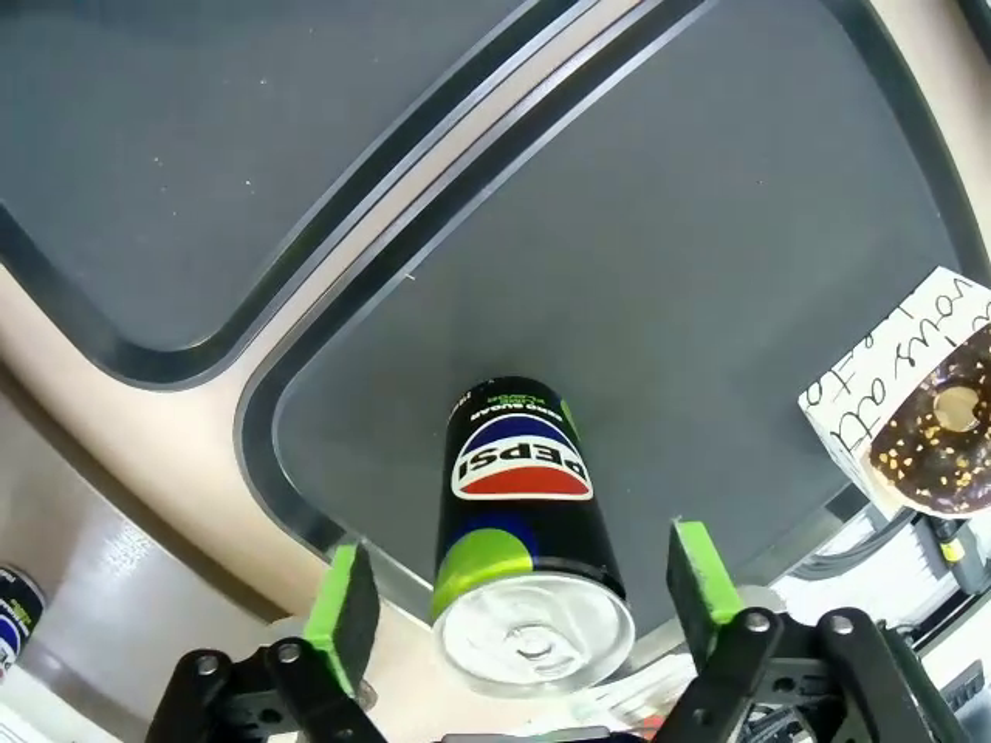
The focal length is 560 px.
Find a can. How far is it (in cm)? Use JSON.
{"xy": [531, 615], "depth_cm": 13.0}
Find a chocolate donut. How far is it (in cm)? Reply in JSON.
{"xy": [931, 452], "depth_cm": 18.6}
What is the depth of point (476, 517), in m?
0.147
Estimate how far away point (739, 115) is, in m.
0.183
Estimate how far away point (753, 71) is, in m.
0.175
